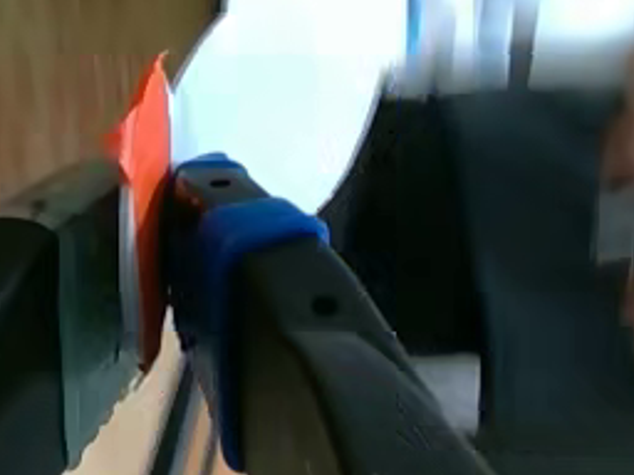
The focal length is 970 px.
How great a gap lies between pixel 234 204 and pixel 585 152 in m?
1.017

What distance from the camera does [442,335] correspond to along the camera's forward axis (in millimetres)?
1095

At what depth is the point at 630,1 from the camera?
256.1cm

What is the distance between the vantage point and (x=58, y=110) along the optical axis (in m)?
0.159

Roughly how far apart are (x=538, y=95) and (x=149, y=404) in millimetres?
761

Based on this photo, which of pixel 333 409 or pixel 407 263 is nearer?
pixel 333 409

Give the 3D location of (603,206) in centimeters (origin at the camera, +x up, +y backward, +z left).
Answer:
(3.4, -104.8, -30.2)

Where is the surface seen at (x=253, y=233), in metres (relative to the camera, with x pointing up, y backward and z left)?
(0.000, -0.091, 0.006)

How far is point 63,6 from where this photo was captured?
14.7cm

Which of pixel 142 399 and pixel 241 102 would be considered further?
pixel 142 399

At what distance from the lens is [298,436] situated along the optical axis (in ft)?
0.259

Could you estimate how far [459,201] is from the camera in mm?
1089

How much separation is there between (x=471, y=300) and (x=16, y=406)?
1.016m

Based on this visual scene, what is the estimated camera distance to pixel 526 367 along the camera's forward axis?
104.5cm

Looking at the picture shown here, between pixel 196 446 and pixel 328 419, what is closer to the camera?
pixel 328 419

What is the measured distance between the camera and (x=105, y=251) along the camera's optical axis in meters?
0.104

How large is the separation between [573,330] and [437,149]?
0.243 metres

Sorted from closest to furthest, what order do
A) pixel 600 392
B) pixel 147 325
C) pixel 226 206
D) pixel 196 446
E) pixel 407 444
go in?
pixel 407 444
pixel 226 206
pixel 147 325
pixel 196 446
pixel 600 392

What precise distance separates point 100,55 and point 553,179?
3.157 feet

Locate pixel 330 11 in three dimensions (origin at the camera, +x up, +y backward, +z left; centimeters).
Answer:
(3.9, -16.3, -0.2)

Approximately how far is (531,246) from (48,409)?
3.300ft

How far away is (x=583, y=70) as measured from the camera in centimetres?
110.1

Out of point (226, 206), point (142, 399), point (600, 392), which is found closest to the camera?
point (226, 206)
